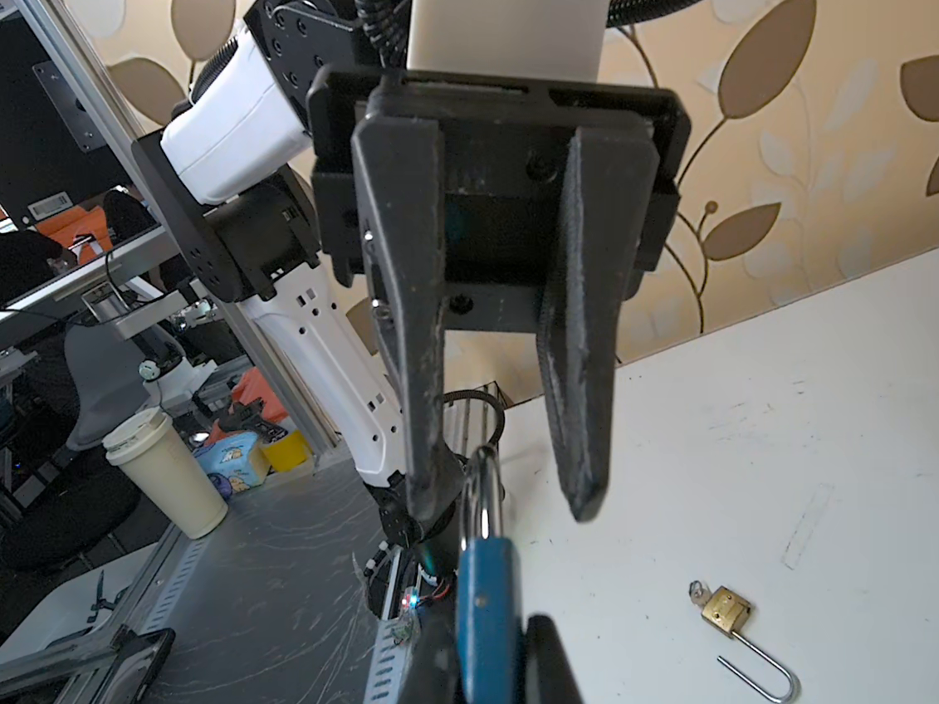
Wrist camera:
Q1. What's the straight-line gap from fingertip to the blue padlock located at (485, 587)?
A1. 1.3 centimeters

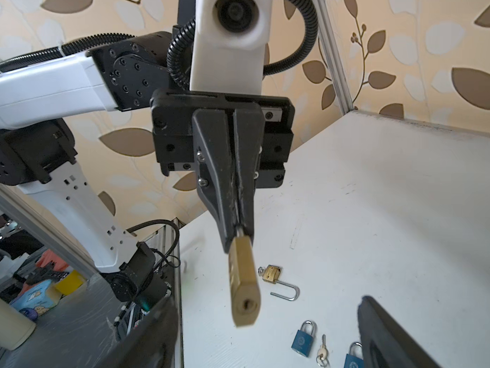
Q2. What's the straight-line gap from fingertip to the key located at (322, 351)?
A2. 29.9 centimeters

